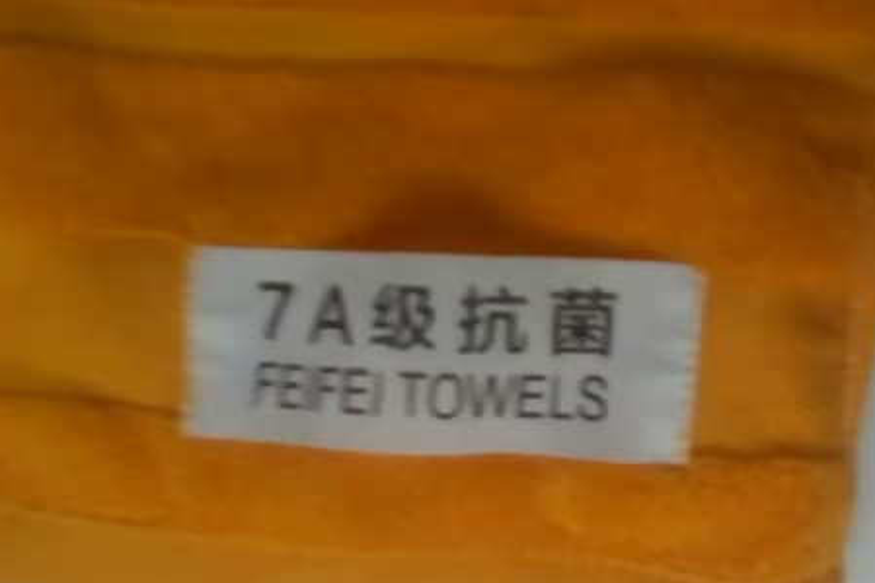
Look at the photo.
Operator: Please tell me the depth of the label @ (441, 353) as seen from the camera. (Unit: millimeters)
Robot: 176 mm
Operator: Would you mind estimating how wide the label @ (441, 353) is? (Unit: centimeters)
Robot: 3.0 cm
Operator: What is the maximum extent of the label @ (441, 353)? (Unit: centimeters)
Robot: 8.0 cm
